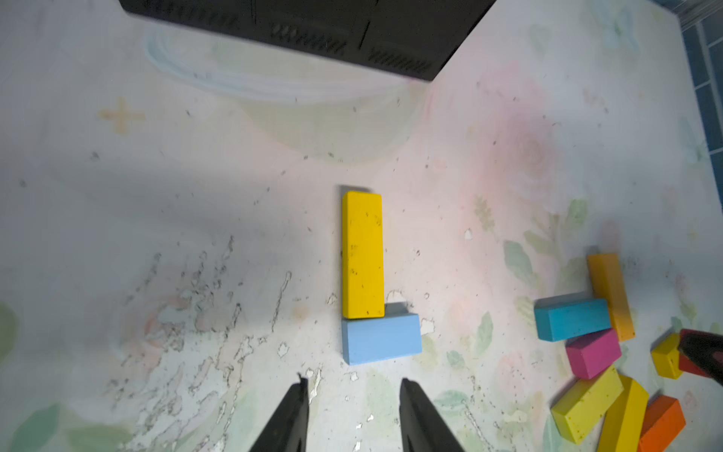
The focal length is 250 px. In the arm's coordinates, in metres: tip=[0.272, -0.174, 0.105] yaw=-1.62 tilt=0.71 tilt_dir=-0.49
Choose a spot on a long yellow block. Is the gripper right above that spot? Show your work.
Long yellow block: pixel (363, 254)
Going straight down, the gripper lands at: (310, 332)
Offset right in the image ≈ 0.035 m
Offset up in the image ≈ 0.054 m
Image right, in the arm's axes = (cos(yaw), sin(yaw)) = (cos(-1.62), sin(-1.62)) = (-0.049, -0.999)
Image up, in the arm's axes = (-sin(yaw), cos(yaw)) = (0.999, -0.049)
Move = offset right · image right + offset up · image up = 0.035 · (-0.049, -0.999) + 0.054 · (0.999, -0.049) = (0.052, -0.038) m
New position = tip + move = (0.272, -0.174) + (0.052, -0.038) = (0.324, -0.212) m
Length of the move = √(0.052² + (-0.038)²) = 0.064 m
Lined up (within 0.02 m)? 0.064 ≥ 0.02, so no
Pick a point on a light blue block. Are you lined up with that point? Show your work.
Light blue block: pixel (382, 339)
Going straight down, the gripper lands at: (310, 332)
Offset right in the image ≈ 0.050 m
Offset up in the image ≈ -0.005 m
Image right, in the arm's axes = (cos(yaw), sin(yaw)) = (cos(-1.62), sin(-1.62)) = (-0.049, -0.999)
Image up, in the arm's axes = (-sin(yaw), cos(yaw)) = (0.999, -0.049)
Move = offset right · image right + offset up · image up = 0.050 · (-0.049, -0.999) + (-0.005) · (0.999, -0.049) = (-0.007, -0.050) m
New position = tip + move = (0.272, -0.174) + (-0.007, -0.050) = (0.265, -0.224) m
Length of the move = √((-0.007)² + (-0.050)²) = 0.050 m
Lined up (within 0.02 m)? 0.050 ≥ 0.02, so no
